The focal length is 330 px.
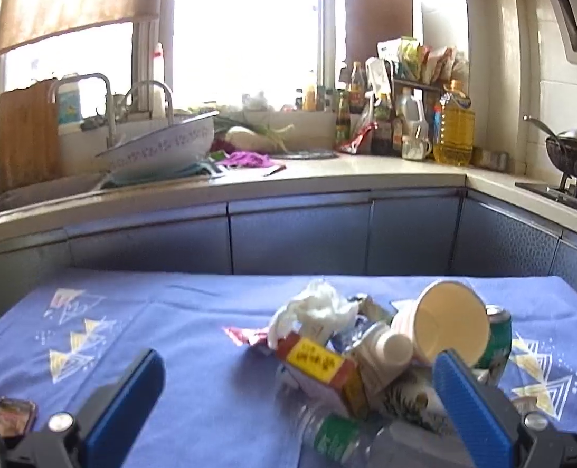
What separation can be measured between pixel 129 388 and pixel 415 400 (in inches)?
8.56

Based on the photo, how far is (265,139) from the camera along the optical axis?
111.8 cm

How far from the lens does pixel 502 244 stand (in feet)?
2.732

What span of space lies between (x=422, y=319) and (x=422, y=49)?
1.340m

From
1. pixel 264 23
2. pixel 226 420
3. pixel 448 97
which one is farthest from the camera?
pixel 264 23

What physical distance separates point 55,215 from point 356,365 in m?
0.673

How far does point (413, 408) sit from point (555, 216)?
75.3cm

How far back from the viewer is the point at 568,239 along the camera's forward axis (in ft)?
2.009

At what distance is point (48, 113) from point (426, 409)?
1.281 meters

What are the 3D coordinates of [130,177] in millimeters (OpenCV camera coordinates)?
(-387, -145, 728)

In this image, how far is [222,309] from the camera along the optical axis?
464 millimetres

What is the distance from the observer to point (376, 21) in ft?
4.256

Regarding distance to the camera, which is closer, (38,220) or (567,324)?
(567,324)

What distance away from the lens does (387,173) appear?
0.838 m

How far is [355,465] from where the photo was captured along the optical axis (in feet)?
0.642

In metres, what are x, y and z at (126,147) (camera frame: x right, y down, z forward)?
(-0.370, -0.206, 0.669)

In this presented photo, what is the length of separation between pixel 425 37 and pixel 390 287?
1417mm

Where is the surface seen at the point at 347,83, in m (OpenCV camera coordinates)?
(0.255, -0.677, 1.323)

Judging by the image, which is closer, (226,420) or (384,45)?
(226,420)

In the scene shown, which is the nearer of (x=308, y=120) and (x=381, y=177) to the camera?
(x=381, y=177)

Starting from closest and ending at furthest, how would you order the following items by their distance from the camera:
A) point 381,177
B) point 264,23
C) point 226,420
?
1. point 226,420
2. point 381,177
3. point 264,23

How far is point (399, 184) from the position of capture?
86.1cm

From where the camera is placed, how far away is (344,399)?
0.206m
